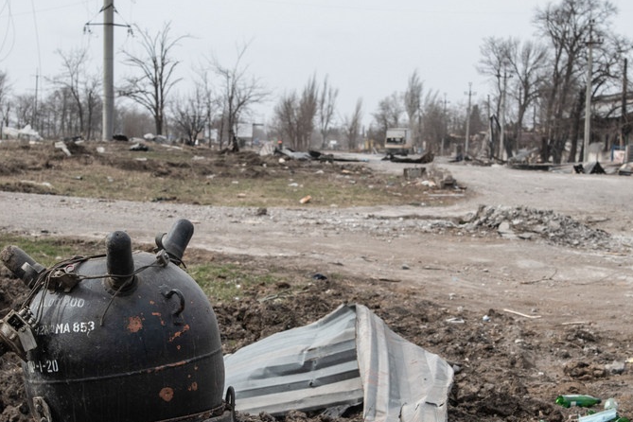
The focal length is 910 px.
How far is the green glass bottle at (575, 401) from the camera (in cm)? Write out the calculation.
Edge pixels: (555, 401), (600, 400)
Real size: about 36.7 cm
Size in pixels = sqrt((600 - 555)^2 + (401 - 400)^2) = 45 px
Distance = focal length * real size / size in pixels = 910 * 36.7 / 45 = 742.2 cm
